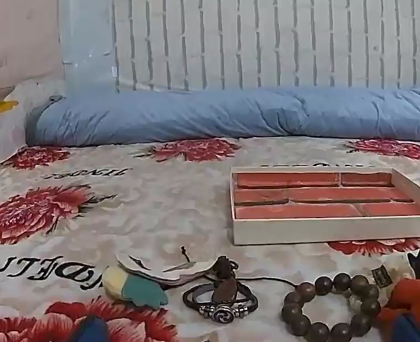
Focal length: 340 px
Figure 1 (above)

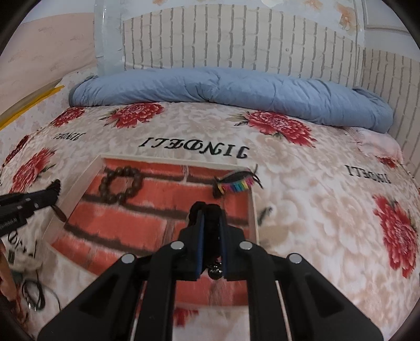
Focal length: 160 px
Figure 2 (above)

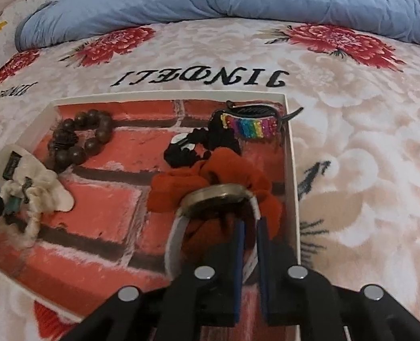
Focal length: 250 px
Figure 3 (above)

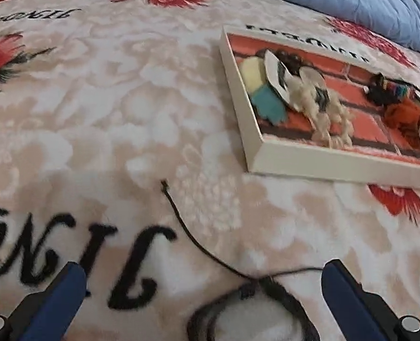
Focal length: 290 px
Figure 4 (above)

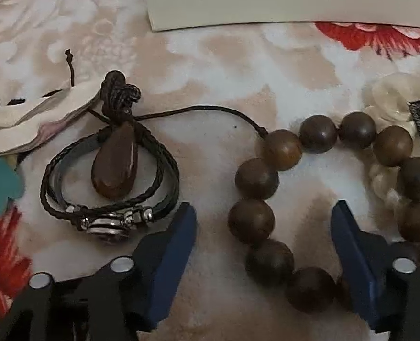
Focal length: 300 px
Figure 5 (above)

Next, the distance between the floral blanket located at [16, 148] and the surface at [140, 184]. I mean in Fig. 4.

The distance is about 11.3 centimetres.

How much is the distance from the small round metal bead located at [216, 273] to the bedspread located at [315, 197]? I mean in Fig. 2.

It comes to 26.7 centimetres.

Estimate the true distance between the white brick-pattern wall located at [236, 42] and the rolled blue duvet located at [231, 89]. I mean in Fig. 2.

My estimate is 51.6 centimetres.

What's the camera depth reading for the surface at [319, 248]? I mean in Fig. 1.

It's 40.9 centimetres away.

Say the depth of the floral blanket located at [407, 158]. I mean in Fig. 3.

It's about 19.4 centimetres away.

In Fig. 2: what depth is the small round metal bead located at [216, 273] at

About 10.8 centimetres from the camera.

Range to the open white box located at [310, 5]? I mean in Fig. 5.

17.9 centimetres.

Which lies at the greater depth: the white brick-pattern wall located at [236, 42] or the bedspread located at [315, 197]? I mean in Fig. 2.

The white brick-pattern wall sits farther back.

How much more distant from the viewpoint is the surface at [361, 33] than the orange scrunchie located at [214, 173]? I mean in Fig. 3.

by 30.4 centimetres

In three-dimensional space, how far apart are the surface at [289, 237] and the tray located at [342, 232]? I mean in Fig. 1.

approx 7.2 centimetres

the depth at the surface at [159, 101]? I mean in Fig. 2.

The depth is 68.9 centimetres.

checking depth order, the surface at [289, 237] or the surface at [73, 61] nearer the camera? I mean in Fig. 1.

The surface at [289, 237] is the nearer one.

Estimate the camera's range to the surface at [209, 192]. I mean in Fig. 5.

It's about 13.7 centimetres away.

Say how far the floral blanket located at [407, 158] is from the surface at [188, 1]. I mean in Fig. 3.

About 65.4 centimetres apart.

